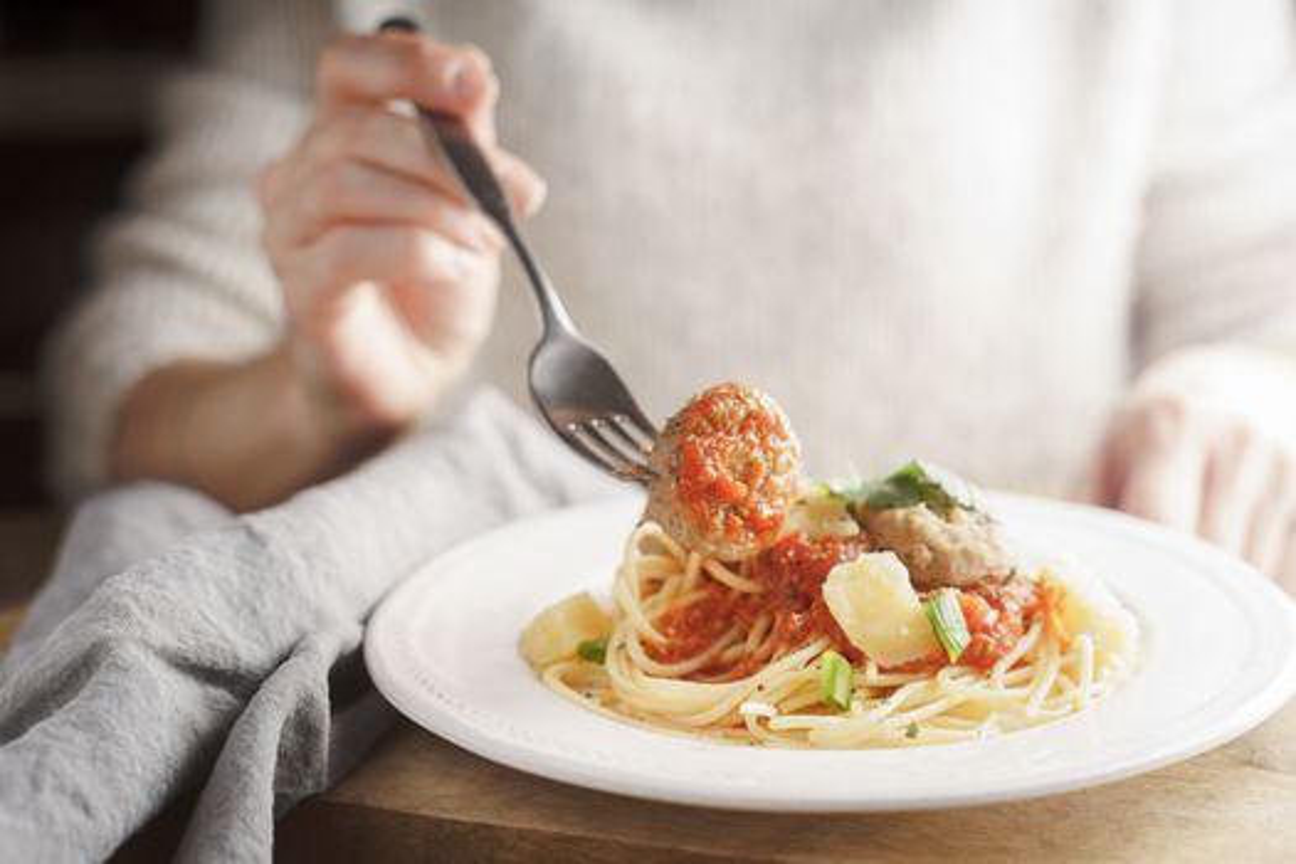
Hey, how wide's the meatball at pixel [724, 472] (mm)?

40 millimeters

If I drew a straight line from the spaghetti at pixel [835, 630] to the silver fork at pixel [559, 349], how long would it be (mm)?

145 millimeters

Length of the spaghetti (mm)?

166 millimeters

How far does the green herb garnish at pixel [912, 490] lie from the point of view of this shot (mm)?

708 millimeters

